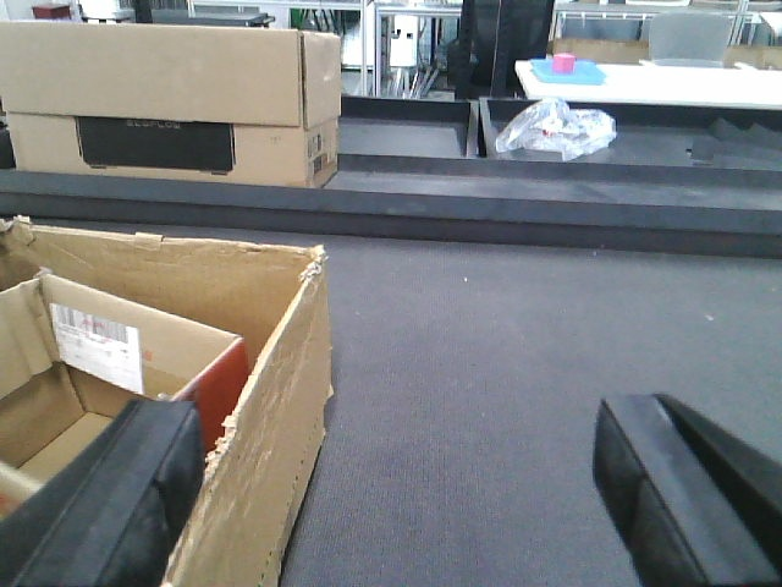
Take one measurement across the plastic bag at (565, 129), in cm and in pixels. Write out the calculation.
Physical size ≈ 26.2 cm
Edges: (510, 122), (614, 136)
Size in pixels = √((614 − 510)² + (136 − 122)²) = 105 px
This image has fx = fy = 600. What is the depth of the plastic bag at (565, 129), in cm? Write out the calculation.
Distance = focal length × physical size ÷ size in pixels = 600 × 26.2 ÷ 105 = 149.7 cm
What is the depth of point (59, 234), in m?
0.501
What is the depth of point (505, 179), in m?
1.162
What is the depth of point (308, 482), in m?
0.502
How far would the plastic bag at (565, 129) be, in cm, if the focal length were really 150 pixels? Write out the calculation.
Distance = focal length × physical size ÷ size in pixels = 150 × 26.2 ÷ 105 = 37.4 cm
